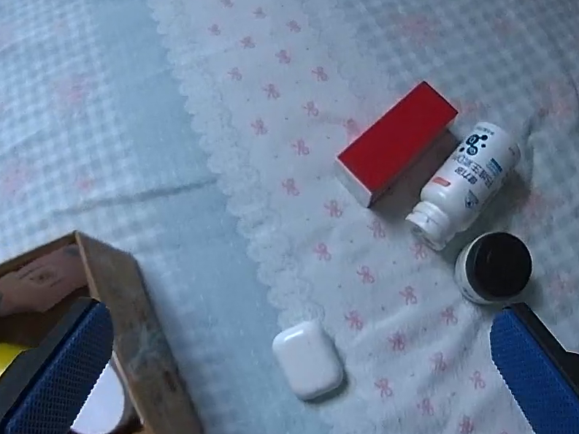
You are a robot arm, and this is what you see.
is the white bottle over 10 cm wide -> nope
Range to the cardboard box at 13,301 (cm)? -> roughly 30.1 cm
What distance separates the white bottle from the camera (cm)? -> roughly 31.7 cm
